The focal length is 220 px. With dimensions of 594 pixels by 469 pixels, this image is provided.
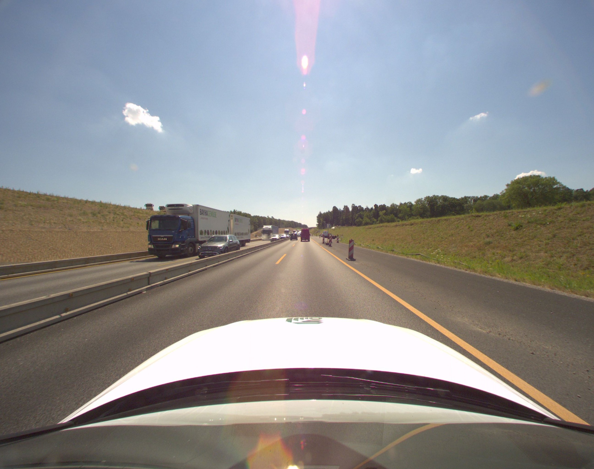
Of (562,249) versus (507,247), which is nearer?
(562,249)

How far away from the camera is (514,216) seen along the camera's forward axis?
14.1m

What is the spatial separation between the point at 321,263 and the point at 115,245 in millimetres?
46428

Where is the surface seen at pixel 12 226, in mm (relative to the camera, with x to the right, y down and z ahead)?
(-40283, -983, 30992)

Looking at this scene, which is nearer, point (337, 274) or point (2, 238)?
point (337, 274)

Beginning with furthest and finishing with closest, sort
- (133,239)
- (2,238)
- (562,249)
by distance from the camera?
(133,239)
(2,238)
(562,249)

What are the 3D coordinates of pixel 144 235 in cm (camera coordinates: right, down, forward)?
(-3742, 55, 5294)

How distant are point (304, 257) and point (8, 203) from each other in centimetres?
5664

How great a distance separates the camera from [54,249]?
31.0 meters

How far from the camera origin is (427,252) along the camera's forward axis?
1703cm

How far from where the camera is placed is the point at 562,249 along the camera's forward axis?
9.38 m

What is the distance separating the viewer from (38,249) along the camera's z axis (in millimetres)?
29554

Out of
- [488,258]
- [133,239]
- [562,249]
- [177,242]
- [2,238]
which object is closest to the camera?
[562,249]

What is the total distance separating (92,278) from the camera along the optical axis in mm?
8545

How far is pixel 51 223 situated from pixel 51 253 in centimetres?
1044

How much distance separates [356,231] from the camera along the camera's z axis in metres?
57.3

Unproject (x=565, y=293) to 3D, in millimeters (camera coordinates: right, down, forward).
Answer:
(6831, 1540, 5747)

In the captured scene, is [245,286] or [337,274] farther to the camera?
[337,274]

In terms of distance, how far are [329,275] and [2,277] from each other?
41.1 ft

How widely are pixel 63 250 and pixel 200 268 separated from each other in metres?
37.4

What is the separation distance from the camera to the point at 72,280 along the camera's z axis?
8.28 m

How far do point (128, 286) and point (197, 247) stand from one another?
40.4 ft

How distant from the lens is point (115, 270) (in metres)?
10.3
